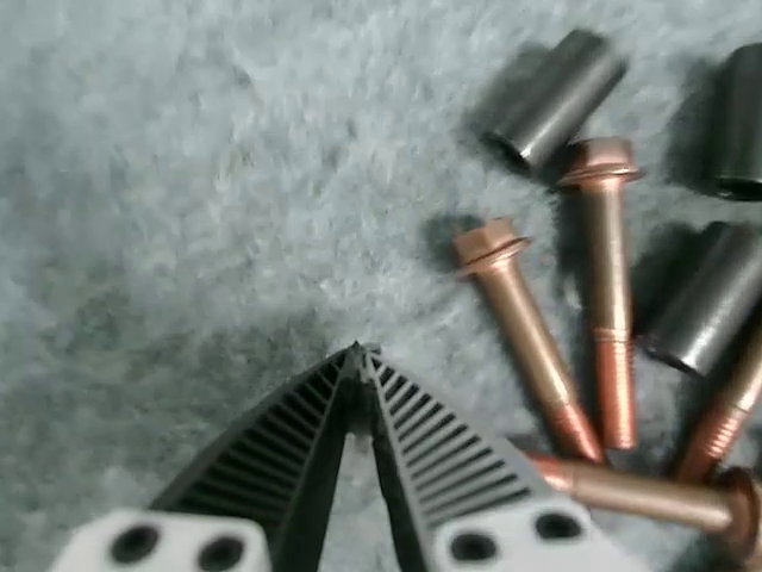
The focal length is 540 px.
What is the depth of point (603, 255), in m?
0.126
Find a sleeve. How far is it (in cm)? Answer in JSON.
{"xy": [558, 97], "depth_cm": 12.6}
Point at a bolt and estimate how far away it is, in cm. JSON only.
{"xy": [524, 340], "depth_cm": 12.8}
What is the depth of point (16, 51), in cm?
15.6
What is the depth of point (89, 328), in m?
0.146
